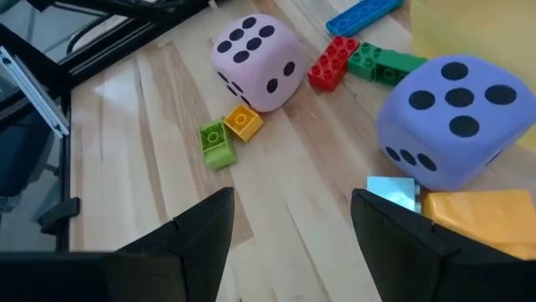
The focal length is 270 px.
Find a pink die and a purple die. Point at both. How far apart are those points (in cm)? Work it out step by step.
Pink die: at (255, 58), depth ~ 27.0 cm
Purple die: at (453, 117), depth ~ 18.4 cm
Difference in the image plane ~ 15.6 cm
Depth difference = 27.0 - 18.4 = 8.6 cm
Straight-line distance = sqrt(difference in the image plane**2 + depth difference**2) = sqrt(15.6**2 + 8.6**2) = 17.8 cm
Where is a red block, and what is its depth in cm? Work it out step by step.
Pixel: (332, 62)
Edges: (315, 89), (353, 39)
Apparent size = sqrt((353 - 315)**2 + (89 - 39)**2) = 63 px
Actual size ~ 7.2 cm
Depth = focal length * actual size / apparent size = 270 * 7.2 / 63 = 30.9 cm
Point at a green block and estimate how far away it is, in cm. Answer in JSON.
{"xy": [216, 144], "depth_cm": 31.5}
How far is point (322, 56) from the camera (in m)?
0.318
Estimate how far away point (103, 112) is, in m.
0.439
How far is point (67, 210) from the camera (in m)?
0.358
